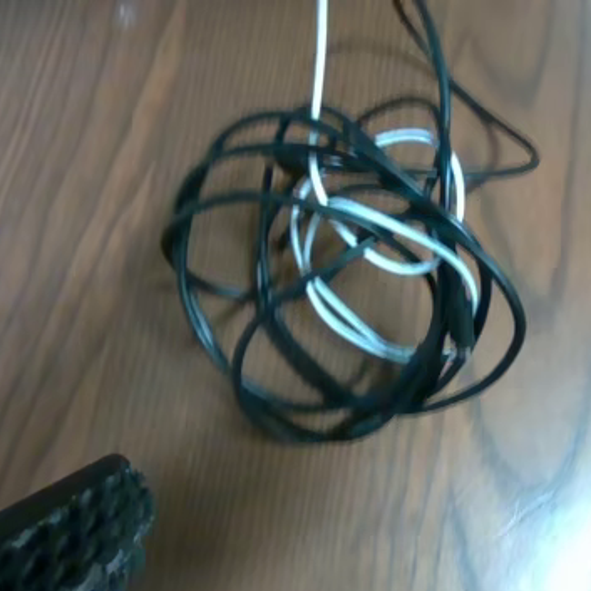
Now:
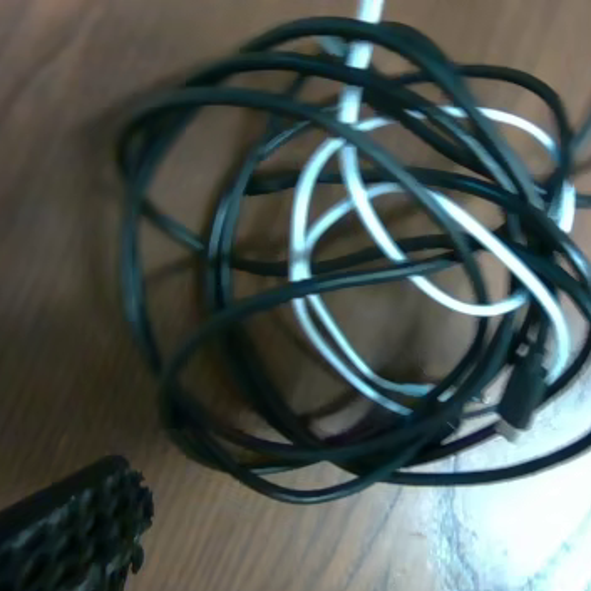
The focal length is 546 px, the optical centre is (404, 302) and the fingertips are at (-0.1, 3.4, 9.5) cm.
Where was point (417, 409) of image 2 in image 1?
[412, 356]
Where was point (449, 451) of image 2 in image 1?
[444, 382]
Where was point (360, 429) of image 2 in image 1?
[381, 383]
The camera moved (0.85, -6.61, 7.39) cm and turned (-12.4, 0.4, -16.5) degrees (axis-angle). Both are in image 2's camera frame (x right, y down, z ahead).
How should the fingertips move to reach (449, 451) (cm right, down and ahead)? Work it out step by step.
In image 1: (444, 382)
Lens distortion: small
Without the rotation = (444, 382) rotated by (12.4, -0.4, 16.5) degrees = (433, 272)
Parallax in y = 272 - 451 = -179 px
Pixels from centre = 272 - 302 = -30 px
Depth = (focal length · move down - pixels from centre · move ahead) / parallax = (546 · (-6.61) - (-30) · 7.39) / (-179) = (-3609.06 - (-221.7)) / (-179) = -3387.36 / (-179) = 18.9 cm
Right of the camera = (x - centre x) · depth / focal length = (449 - 404) · 18.9 / 546 = 1.6 cm
Down from the camera = (y - centre y) · depth / focal length = (451 - 302) · 18.9 / 546 = 5.2 cm
Offset = (right, down, depth) - fingertips = (1.6, 5.2, 18.9) - (-0.1, 3.4, 9.5) = (1.7, 1.8, 9.4) cm
Is that point where the fingertips would close? no
